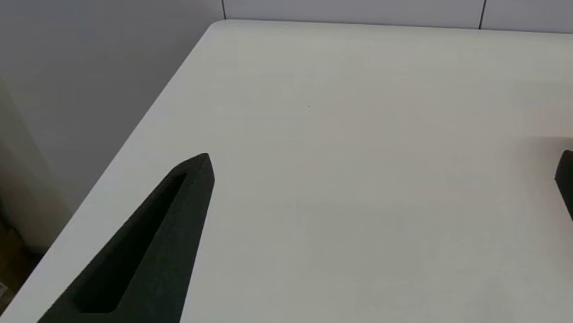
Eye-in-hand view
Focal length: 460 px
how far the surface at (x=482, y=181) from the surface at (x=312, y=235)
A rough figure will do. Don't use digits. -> Seventeen centimetres
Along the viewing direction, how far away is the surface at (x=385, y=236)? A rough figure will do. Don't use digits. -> Thirty-six centimetres
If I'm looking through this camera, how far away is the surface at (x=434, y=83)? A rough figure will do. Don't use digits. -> Fifty-six centimetres
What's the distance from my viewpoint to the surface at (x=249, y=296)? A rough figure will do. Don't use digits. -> Thirty-three centimetres
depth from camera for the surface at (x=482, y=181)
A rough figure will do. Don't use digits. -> Forty-one centimetres
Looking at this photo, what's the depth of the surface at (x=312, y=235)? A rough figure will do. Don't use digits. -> Thirty-seven centimetres
